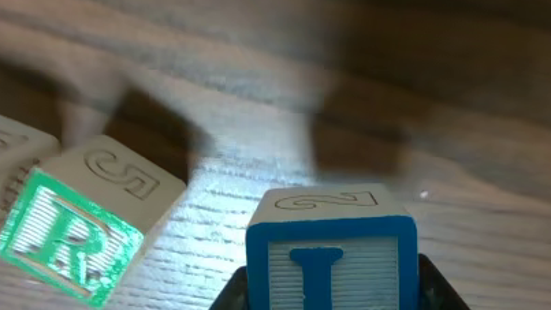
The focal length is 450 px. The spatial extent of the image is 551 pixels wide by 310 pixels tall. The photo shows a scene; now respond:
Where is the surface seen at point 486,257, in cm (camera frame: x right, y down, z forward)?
(6.4, 3.1, 13.0)

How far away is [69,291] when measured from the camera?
0.118m

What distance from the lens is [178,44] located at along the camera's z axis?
0.124 metres

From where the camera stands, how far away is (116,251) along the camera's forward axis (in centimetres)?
11.2

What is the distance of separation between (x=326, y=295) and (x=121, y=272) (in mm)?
57

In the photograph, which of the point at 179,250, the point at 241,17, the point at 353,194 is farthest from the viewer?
the point at 179,250

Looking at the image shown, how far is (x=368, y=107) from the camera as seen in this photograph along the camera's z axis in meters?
0.121

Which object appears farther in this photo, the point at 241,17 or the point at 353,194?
the point at 241,17

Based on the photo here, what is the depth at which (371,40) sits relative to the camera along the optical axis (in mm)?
116

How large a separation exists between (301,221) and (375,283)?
0.018 m

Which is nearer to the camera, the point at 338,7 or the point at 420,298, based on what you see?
the point at 420,298

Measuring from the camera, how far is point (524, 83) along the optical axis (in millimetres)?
113

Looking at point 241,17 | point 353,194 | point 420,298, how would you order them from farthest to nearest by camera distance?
point 241,17, point 353,194, point 420,298

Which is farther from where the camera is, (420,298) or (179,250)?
(179,250)

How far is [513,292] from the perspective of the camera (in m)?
0.132

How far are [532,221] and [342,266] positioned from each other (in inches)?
3.01

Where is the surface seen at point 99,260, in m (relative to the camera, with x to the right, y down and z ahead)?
(-0.043, 0.026, 0.114)

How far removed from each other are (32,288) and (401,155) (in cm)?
13.0

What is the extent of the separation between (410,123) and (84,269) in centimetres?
9.2

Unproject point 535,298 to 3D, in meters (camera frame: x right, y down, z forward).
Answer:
(0.081, 0.045, 0.132)

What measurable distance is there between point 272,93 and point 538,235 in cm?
8.9

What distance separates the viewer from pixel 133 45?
4.97 inches

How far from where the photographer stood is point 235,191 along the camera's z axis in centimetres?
13.6
